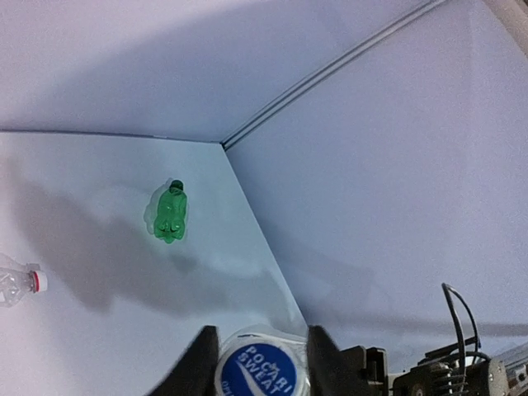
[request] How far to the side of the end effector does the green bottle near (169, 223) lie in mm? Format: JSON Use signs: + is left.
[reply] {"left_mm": 175}
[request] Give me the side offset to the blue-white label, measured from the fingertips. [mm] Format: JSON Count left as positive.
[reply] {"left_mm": 1}
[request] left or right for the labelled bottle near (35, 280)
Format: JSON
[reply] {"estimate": "left"}
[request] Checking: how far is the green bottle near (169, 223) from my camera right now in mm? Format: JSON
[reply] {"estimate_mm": 508}
